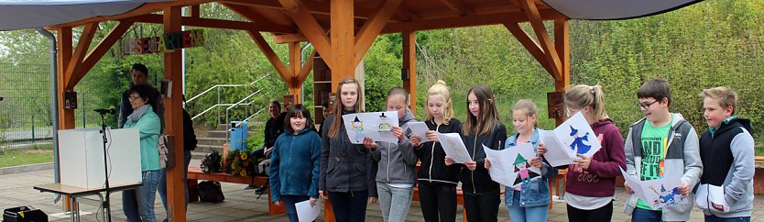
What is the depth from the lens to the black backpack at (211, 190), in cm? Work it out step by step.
Edge pixels: (198, 195), (224, 195)
Physical span across the line of sight ~ 32.7 cm
Span in the image = 224 - 198 = 26 px
Focal length ~ 780 px
Distance from the camera = focal length * physical span / span in the image = 780 * 32.7 / 26 = 981.0 cm
